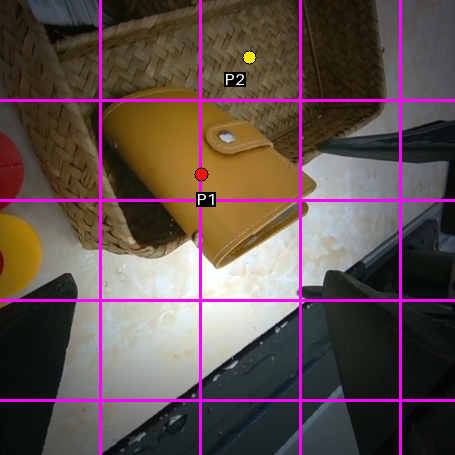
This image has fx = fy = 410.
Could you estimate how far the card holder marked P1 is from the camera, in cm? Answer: The picture puts the card holder marked P1 at a depth of 20.7 centimetres.
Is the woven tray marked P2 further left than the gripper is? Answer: No
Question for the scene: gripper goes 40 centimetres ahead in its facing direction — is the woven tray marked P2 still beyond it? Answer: No
